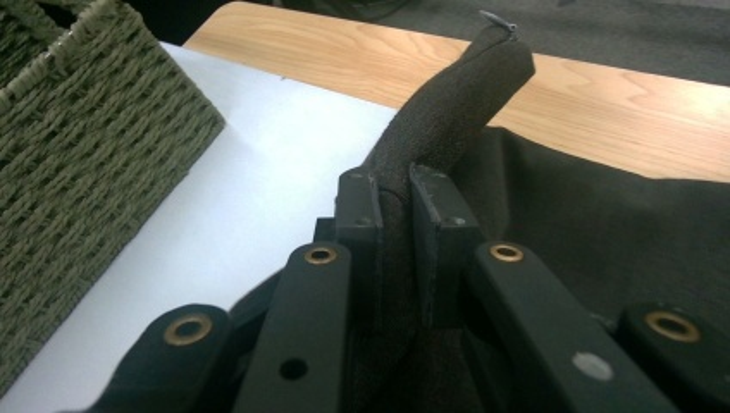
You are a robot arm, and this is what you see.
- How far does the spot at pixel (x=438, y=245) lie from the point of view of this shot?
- Approximately 3.3 inches.
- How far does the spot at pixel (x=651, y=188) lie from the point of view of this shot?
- Approximately 8.1 inches.
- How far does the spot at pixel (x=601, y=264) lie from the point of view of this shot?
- Approximately 7.6 inches.
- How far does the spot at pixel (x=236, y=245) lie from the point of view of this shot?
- Approximately 10.4 inches.
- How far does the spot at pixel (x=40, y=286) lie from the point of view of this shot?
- Approximately 9.7 inches.
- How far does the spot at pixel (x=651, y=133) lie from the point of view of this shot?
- Approximately 9.5 inches.
